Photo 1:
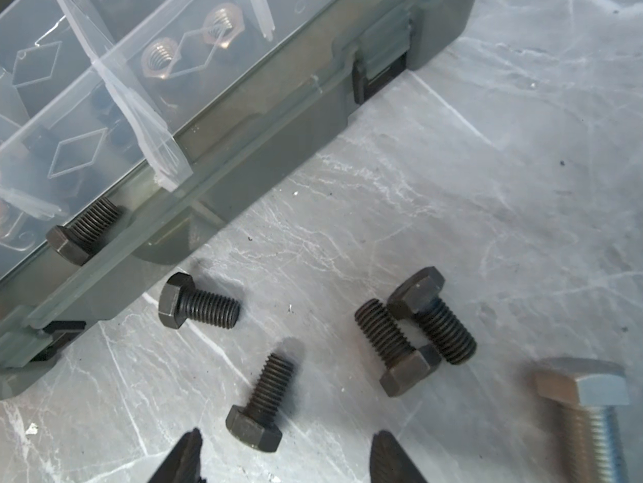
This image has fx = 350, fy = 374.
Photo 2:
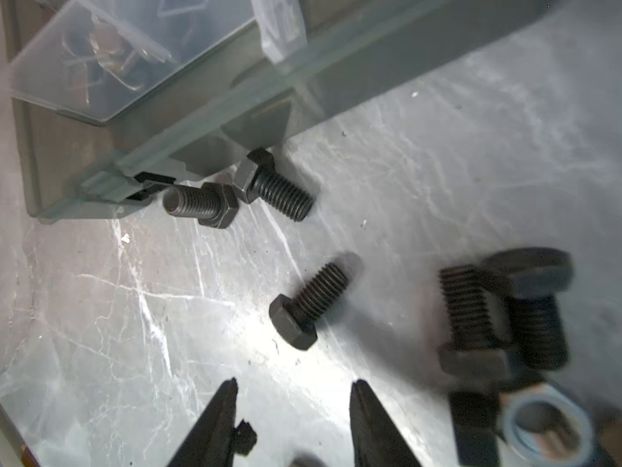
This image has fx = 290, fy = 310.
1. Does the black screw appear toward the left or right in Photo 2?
Right.
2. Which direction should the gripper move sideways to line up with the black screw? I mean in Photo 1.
Left.
